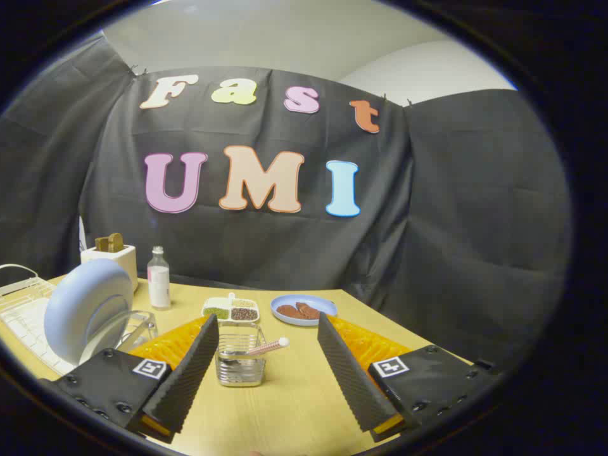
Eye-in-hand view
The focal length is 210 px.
Q1. From where this photo was taken, how far away is the spoon located at (266, 347)?
A1. 20.5 centimetres

Q2. Estimate how far from the lens the white holder located at (126, 258) is.
A2. 42.8 centimetres

Q3. In this picture, how far from the camera is the spot at pixel (305, 168)?
A3. 92.4 centimetres

Q4. closer to camera: the spot at pixel (151, 289) or the small metal basket located at (240, 363)?
A4. the small metal basket located at (240, 363)

Q5. Estimate depth: the small divided tray located at (231, 310).
A5. 49.9 centimetres

Q6. The spot at pixel (220, 256) and the blue dish located at (304, 310): which of them is farther from the lens?
A6. the spot at pixel (220, 256)

